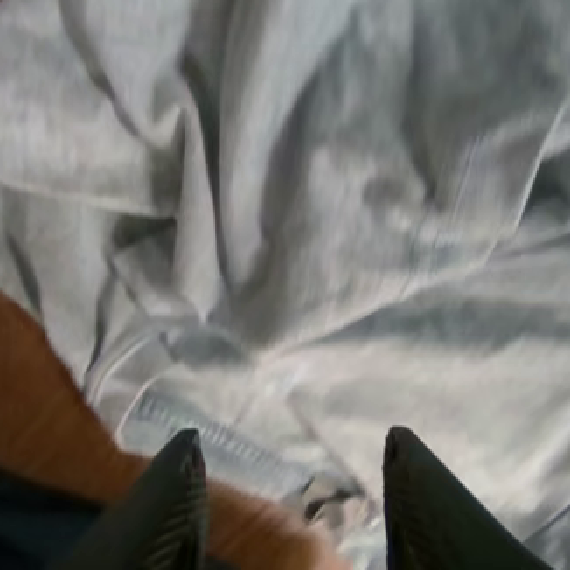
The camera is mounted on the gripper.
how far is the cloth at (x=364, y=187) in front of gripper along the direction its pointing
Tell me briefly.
Approx. 2.6 in.
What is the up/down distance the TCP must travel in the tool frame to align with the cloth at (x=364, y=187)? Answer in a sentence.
Offset is 1.0 in up.
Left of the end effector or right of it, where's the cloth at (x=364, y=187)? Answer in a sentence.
The answer is right.
